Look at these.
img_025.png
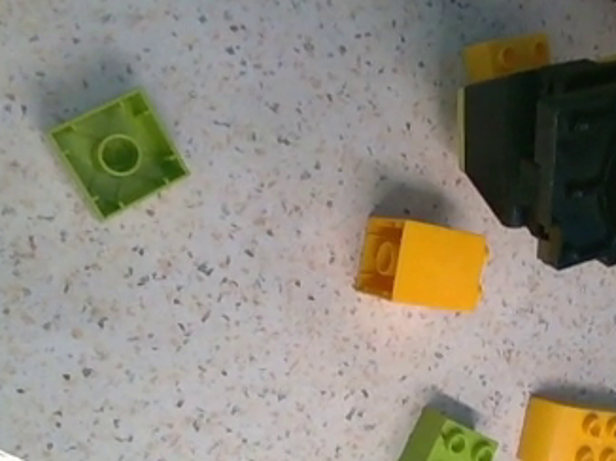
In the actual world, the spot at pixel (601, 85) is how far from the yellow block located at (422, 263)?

About 10 centimeters

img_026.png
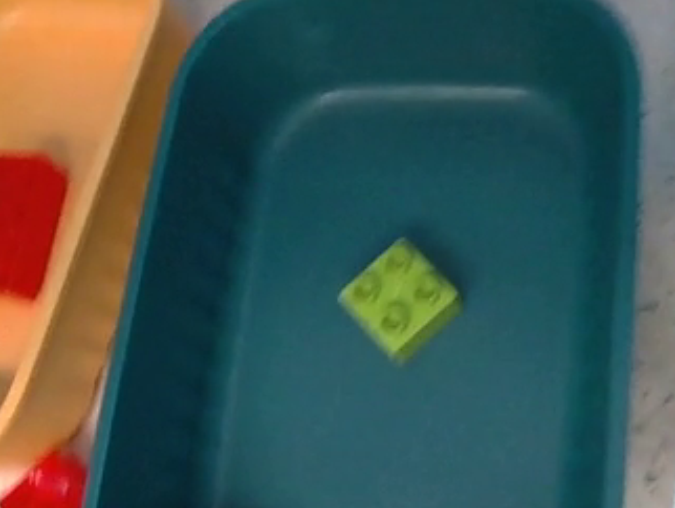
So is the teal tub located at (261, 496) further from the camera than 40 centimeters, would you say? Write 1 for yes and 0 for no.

0

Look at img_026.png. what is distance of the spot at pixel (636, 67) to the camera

About 26 centimeters

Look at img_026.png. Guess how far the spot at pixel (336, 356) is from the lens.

About 32 centimeters

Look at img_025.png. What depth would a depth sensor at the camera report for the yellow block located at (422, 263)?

About 28 centimeters

